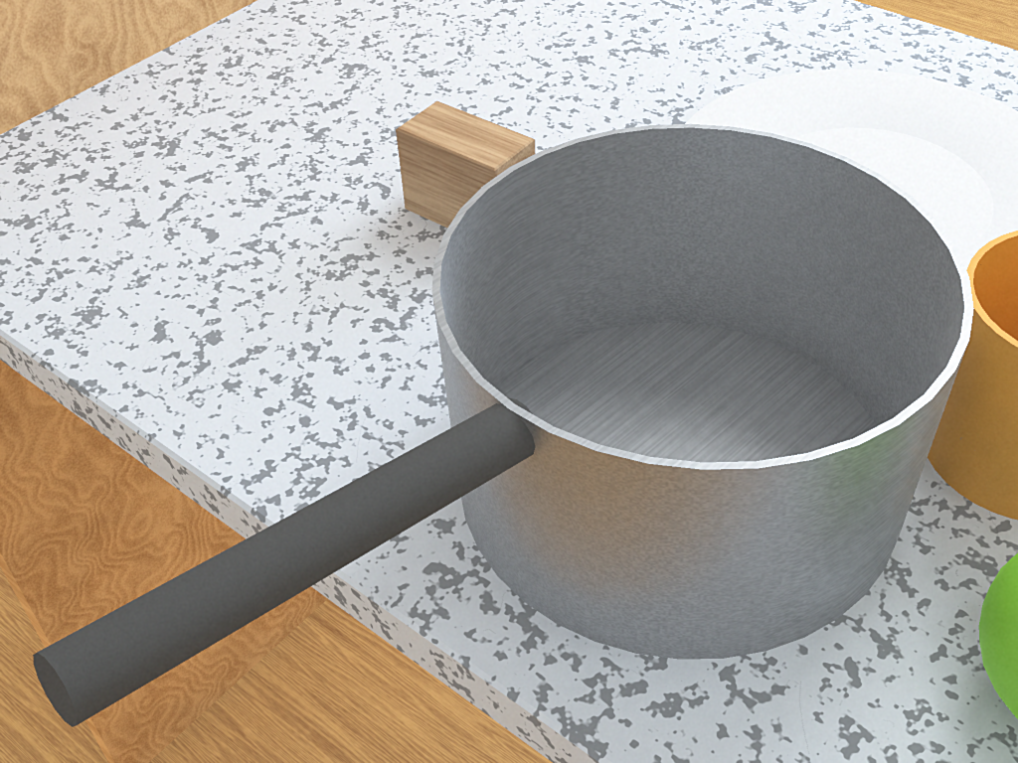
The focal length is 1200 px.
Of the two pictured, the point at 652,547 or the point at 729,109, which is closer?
the point at 652,547

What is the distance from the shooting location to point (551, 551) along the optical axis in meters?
0.446

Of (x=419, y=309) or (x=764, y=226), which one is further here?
(x=419, y=309)

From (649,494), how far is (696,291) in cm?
20.8

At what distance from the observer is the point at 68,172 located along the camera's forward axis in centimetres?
71.8

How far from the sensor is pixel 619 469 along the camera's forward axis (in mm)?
393

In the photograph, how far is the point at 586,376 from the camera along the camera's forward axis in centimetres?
57.3

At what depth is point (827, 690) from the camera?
454mm

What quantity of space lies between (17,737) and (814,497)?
1040 millimetres

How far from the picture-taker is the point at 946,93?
720mm

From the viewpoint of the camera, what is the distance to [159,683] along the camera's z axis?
1.129m

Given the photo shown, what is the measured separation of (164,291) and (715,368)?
0.290 metres

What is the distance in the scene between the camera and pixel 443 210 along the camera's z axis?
2.156 feet

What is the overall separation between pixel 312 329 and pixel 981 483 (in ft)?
1.062

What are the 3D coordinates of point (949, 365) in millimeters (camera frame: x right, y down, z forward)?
(151, -6, 413)

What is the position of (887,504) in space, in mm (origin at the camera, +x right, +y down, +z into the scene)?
(137, 44, 434)

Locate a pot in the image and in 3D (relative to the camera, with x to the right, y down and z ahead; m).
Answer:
[649, 355], at (0.068, -0.013, 0.582)
